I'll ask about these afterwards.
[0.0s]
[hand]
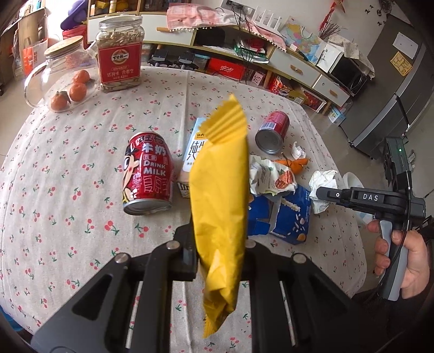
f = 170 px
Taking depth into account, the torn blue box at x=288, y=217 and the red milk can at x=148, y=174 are 18.1cm apart.
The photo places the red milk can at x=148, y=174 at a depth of 14.9cm.
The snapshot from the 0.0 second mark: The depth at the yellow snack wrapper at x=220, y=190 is 5.8cm.
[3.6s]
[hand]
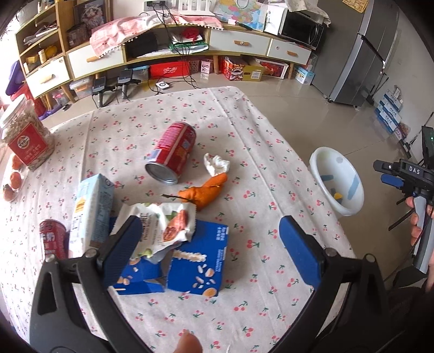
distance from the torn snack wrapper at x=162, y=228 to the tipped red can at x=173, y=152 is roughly 9.9cm
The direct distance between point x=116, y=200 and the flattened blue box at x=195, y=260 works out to 14.7cm.
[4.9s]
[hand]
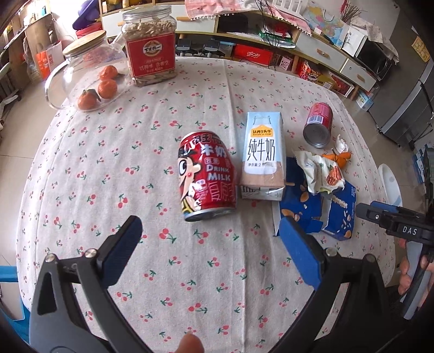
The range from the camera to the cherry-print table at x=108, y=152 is 19.9cm.
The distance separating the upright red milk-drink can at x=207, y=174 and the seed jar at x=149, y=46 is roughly 23.5cm.
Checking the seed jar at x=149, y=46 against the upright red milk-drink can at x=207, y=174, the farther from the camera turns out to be the seed jar.
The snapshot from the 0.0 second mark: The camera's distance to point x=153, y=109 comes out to 26.6cm.
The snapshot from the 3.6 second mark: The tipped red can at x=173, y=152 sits 21.9cm from the camera.
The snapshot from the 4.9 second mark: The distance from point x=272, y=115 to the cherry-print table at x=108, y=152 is 22.9cm.
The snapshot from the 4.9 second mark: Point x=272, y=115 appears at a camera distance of 20.5cm.
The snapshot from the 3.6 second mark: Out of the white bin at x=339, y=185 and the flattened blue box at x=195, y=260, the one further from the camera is the white bin.
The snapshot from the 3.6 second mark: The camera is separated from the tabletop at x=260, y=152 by 29.5cm.
